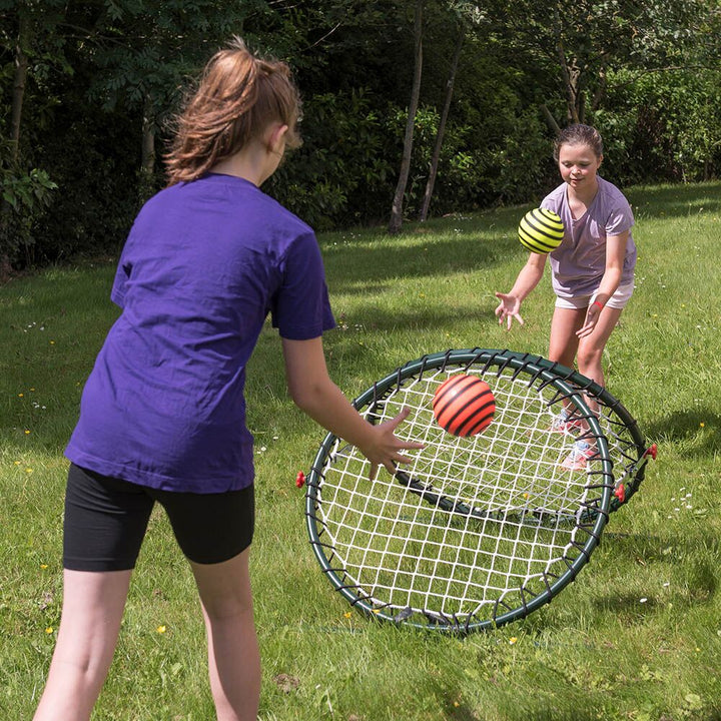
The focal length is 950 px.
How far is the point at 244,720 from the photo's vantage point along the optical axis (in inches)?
99.3

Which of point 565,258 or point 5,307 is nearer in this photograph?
point 565,258

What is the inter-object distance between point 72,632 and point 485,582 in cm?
203

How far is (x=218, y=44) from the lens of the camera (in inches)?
464

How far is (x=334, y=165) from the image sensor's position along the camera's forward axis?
1672 centimetres

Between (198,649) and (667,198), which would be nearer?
(198,649)

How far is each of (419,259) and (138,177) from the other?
17.4 feet

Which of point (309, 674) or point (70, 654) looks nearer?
point (70, 654)

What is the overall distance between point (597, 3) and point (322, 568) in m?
13.7

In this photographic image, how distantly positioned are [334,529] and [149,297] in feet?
7.72

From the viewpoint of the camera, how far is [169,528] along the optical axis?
4.50 metres

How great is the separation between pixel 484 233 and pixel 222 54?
1123 cm

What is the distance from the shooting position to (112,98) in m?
11.4

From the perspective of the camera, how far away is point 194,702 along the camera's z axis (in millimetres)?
3111

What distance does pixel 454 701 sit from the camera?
3107 millimetres

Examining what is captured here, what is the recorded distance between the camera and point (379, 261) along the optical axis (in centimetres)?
1162

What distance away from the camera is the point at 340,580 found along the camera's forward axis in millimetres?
3805

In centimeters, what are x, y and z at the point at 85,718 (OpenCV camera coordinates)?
(-64, 83, 221)

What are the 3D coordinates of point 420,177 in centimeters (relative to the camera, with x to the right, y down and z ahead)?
(110, -337, 1755)

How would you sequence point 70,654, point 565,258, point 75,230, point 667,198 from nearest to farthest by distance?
point 70,654
point 565,258
point 75,230
point 667,198

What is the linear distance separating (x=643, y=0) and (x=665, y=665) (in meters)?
14.1

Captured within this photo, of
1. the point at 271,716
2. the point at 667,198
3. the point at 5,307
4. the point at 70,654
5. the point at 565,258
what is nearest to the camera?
the point at 70,654

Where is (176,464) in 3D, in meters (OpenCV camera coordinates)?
(-0.41, 0.23, 2.13)
